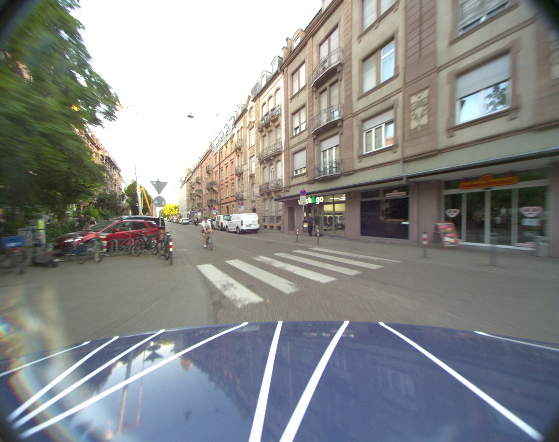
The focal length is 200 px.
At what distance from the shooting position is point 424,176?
7776 millimetres

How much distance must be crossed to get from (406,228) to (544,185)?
4.33 m

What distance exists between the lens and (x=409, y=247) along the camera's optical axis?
9303 mm

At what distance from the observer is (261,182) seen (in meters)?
22.6

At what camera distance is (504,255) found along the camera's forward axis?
22.9 ft

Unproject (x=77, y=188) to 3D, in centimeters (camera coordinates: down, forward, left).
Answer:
(-147, 848, 878)

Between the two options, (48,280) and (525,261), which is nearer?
(48,280)

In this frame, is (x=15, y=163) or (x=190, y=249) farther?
(x=190, y=249)

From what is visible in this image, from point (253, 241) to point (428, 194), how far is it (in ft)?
33.8

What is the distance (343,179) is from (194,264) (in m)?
10.1

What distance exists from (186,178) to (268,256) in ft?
249

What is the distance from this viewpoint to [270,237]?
1558 cm

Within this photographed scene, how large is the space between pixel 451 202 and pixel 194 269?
1646 centimetres

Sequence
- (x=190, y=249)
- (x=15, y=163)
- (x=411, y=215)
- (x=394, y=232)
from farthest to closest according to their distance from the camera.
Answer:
(x=190, y=249) → (x=394, y=232) → (x=411, y=215) → (x=15, y=163)

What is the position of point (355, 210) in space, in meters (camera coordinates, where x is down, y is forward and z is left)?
(-0.75, 11.98, -4.57)

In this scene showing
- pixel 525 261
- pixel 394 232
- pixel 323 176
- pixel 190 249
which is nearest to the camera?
pixel 525 261

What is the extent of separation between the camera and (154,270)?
6.50m

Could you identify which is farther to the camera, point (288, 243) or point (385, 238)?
point (288, 243)

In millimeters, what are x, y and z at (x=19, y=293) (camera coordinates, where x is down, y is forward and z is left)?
(1578, 4390, 5833)

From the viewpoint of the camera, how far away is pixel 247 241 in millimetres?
13616

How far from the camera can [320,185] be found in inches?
575

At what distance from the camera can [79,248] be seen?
263 inches

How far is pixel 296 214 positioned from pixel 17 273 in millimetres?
14599
